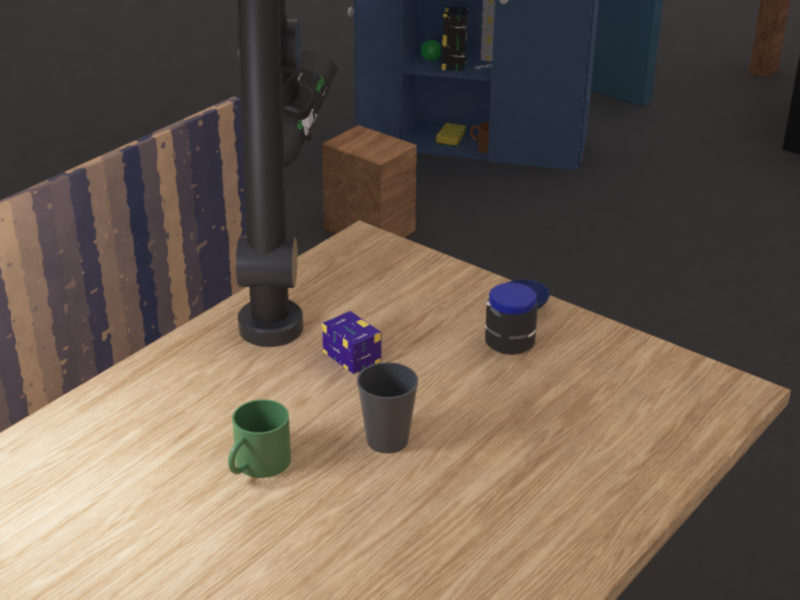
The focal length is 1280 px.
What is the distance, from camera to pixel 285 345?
213.4 cm

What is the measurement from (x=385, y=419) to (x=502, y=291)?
14.35 inches

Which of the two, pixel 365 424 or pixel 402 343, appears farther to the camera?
pixel 402 343

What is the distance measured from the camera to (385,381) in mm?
1912

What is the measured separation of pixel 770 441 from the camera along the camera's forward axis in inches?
115.37

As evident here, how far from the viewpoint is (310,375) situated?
2.062 m

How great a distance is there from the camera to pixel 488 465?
187.5cm

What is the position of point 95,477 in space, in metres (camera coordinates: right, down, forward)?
(-0.439, 0.256, 1.848)

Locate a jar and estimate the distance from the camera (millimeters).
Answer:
(511, 318), 2070 millimeters

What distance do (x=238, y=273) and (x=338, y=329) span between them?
0.605ft

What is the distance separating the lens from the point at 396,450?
189.7cm

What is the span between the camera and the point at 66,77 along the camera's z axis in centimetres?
470.1

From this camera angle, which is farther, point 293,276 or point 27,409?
point 27,409

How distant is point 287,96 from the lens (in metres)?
2.138

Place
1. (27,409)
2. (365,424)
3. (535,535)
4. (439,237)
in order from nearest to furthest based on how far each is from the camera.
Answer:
(535,535)
(365,424)
(27,409)
(439,237)

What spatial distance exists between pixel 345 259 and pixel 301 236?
1.362 metres

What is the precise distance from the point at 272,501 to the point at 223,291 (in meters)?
1.004

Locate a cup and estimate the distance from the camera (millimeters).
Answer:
(387,412), 1844 millimeters

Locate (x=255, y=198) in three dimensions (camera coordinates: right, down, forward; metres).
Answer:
(-0.228, -0.160, 2.025)
